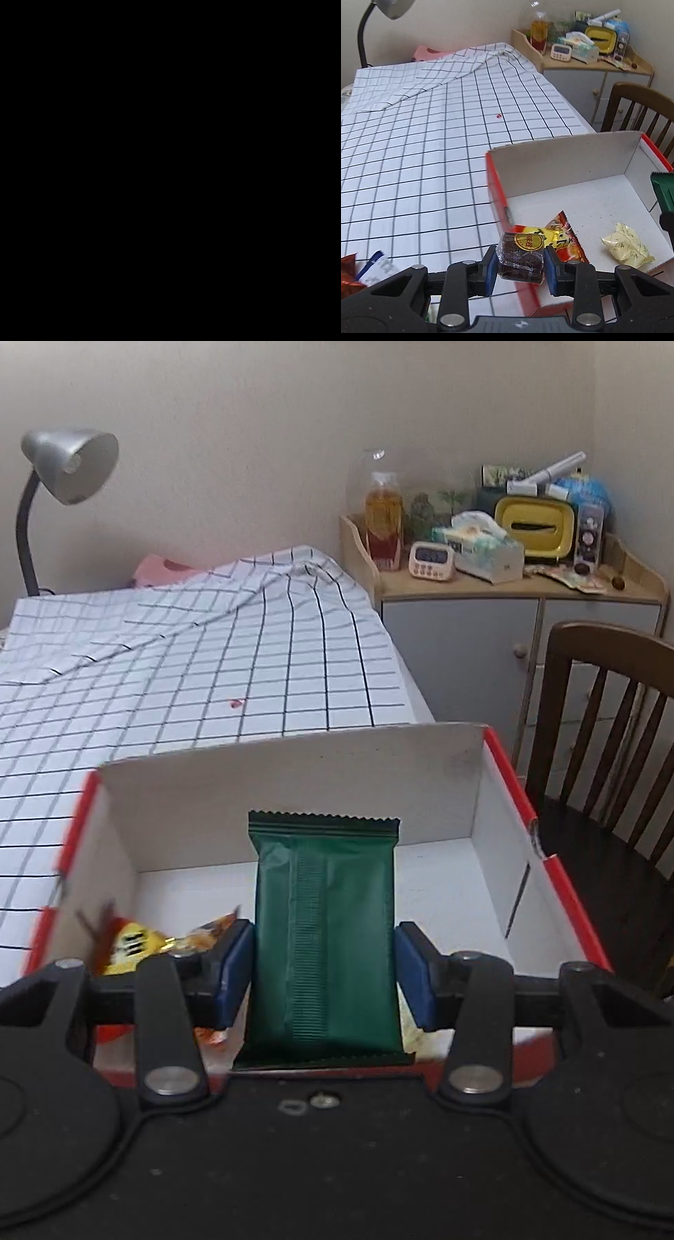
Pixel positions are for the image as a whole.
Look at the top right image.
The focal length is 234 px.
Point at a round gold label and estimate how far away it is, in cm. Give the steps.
Location: (529, 241)
Edges: (515, 242), (543, 242)
Size in the image = 543 - 515 = 28 px
Actual size ≈ 1.8 cm
Distance from the camera = focal length · actual size / size in the image = 234 · 1.8 / 28 = 15.0 cm
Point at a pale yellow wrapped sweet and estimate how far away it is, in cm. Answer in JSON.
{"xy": [627, 247], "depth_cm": 30.5}
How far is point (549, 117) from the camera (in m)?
0.556
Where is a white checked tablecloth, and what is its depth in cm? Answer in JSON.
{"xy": [415, 150], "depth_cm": 45.5}
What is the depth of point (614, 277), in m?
0.092
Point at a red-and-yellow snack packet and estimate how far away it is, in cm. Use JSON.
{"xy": [556, 234], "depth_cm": 28.4}
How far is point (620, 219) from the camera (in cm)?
37.8
